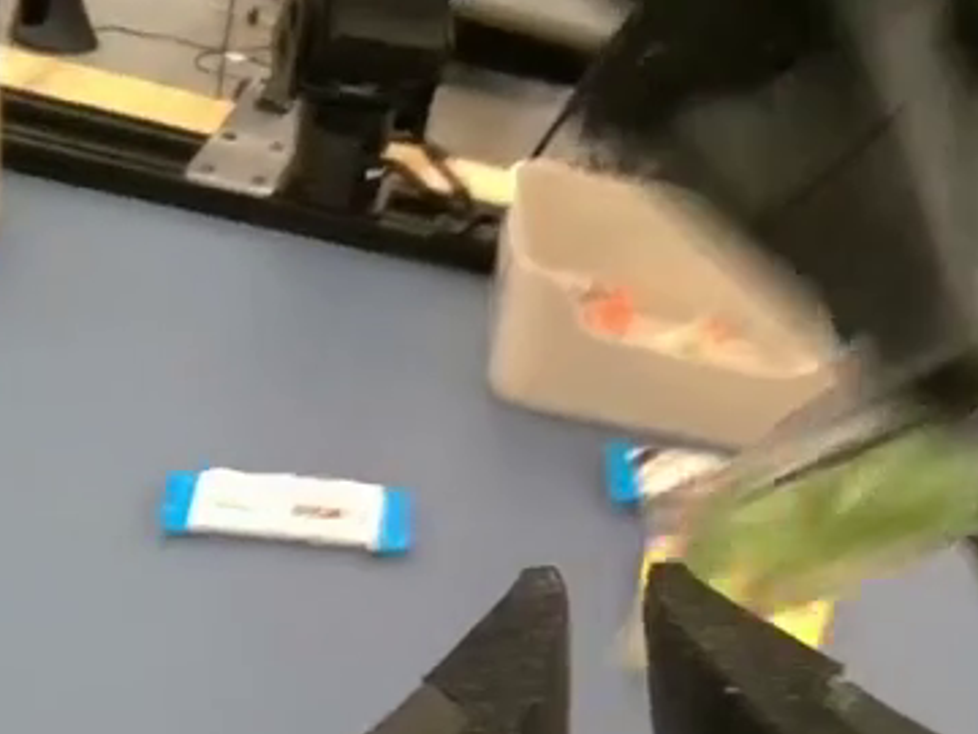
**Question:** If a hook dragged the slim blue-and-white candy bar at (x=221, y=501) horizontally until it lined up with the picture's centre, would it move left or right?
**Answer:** right

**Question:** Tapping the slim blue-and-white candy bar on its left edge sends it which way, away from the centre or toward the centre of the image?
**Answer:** toward the centre

